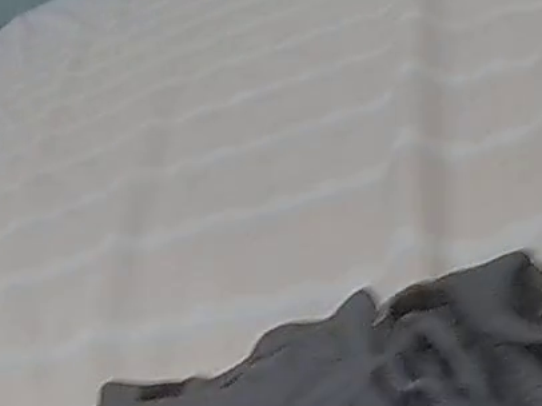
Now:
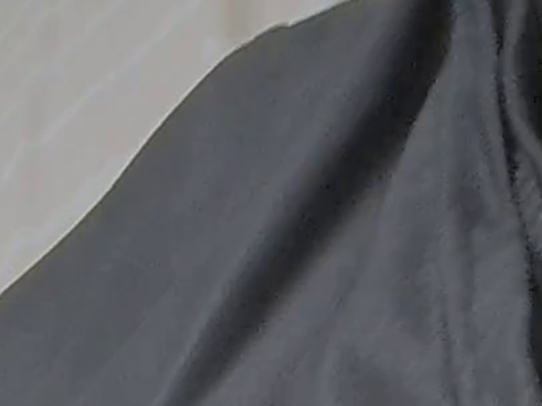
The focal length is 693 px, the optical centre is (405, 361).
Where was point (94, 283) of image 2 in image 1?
out of view
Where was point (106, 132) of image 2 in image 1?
[239, 266]
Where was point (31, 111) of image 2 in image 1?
[126, 210]
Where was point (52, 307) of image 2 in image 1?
out of view
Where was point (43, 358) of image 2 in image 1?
out of view
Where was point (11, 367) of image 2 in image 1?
out of view
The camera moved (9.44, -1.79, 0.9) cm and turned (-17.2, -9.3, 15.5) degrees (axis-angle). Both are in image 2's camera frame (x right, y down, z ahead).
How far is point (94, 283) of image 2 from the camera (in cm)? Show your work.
Same point in image 1: out of view, so can't triangulate
Depth ≈ 23.7 cm
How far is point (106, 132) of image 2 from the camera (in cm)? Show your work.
Same point in image 1: (239, 266)
Lens distortion: too large to triangulate
Depth ≈ 31.5 cm
